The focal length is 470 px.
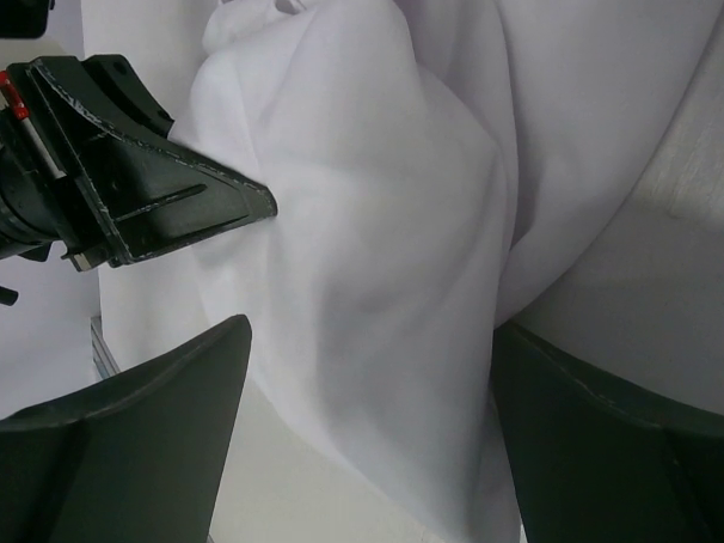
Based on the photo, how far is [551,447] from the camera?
0.098 metres

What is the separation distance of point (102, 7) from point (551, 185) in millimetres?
513

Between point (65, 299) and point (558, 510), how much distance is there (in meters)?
0.749

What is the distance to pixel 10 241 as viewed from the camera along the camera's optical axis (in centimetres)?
26.1

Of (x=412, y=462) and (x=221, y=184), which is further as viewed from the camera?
(x=221, y=184)

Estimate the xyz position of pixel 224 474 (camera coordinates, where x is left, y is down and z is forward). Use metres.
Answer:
(0.108, 0.158, 0.361)

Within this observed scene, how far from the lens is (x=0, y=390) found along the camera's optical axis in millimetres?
672

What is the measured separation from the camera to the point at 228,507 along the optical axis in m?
0.364

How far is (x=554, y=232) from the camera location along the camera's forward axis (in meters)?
0.130

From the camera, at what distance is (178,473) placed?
0.315 feet

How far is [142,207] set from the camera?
226 mm

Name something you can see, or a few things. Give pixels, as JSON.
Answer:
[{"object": "white t-shirt", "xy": [380, 261]}]

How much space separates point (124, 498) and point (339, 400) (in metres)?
0.094

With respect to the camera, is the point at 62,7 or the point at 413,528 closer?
the point at 413,528

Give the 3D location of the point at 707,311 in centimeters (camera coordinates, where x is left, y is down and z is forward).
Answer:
(-8.0, 0.9, 10.5)

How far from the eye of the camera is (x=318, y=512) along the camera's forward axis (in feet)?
0.833

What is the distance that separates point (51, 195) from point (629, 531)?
0.836 feet

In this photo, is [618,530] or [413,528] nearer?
[618,530]
